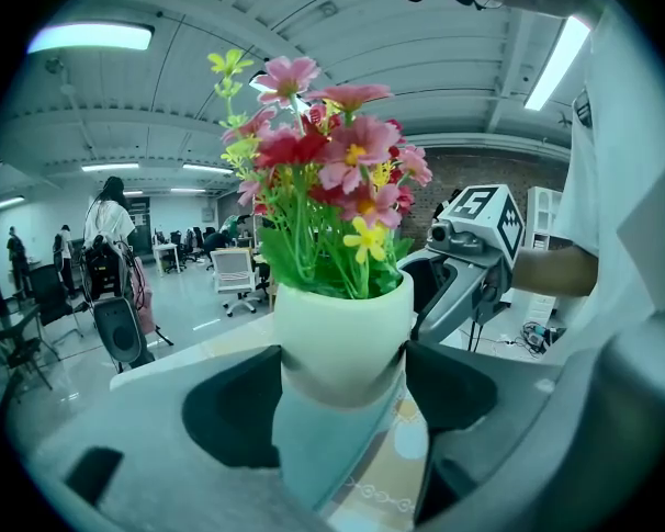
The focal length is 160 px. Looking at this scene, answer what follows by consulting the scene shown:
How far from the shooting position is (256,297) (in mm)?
2206

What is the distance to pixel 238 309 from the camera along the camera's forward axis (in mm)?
2034

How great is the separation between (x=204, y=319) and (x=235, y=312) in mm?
411

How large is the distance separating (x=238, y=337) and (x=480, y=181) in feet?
10.66

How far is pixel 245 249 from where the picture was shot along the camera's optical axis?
5.621 ft

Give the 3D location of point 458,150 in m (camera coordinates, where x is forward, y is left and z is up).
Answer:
(1.882, -1.958, 1.841)

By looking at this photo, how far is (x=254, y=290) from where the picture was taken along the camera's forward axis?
184.7 cm

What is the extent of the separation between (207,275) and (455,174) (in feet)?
17.08

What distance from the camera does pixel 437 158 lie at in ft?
6.87

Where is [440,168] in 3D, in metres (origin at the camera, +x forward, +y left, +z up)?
(2.106, -1.706, 1.574)

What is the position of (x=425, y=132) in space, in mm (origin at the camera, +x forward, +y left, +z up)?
(2109, -1547, 2300)

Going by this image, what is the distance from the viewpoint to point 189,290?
8.315 ft

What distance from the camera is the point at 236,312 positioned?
6.505 feet

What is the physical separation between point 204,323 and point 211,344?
185.6 centimetres

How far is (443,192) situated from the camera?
217.2 centimetres

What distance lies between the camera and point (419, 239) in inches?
101.49
